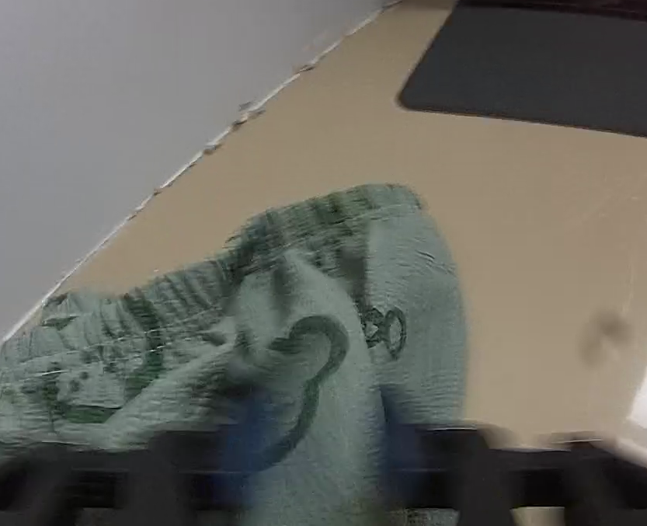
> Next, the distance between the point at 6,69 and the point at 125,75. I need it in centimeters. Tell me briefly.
Taking depth into account, the point at 6,69 and the point at 125,75 are 5.9 cm apart.
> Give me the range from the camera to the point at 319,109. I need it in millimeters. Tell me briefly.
The distance between the lens and the point at 319,109 is 299 mm.
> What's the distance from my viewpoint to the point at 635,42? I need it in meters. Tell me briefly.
The point at 635,42 appears at a camera distance of 0.265 m.
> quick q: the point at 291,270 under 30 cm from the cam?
yep
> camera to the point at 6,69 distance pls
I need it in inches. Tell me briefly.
The depth of the point at 6,69 is 8.0 in.
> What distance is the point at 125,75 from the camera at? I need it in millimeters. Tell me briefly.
The camera sees the point at 125,75 at a depth of 247 mm.
